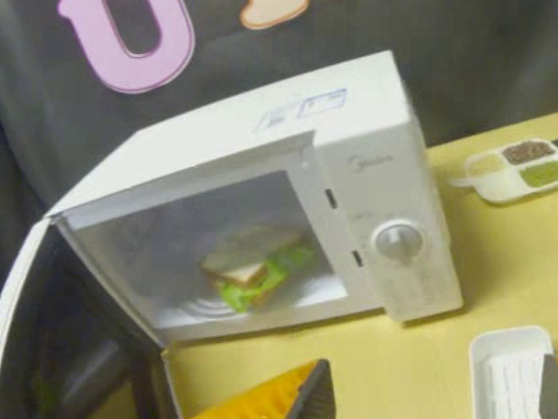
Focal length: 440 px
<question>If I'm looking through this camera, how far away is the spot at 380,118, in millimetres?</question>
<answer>320 mm</answer>
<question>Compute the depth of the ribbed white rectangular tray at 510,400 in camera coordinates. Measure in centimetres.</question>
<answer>28.9 cm</answer>
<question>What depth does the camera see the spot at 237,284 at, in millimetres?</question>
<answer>511 mm</answer>
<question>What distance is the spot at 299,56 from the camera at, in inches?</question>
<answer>28.6 in</answer>
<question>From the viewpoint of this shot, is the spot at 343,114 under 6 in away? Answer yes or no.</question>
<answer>no</answer>
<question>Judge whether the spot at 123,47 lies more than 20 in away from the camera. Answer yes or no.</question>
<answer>yes</answer>
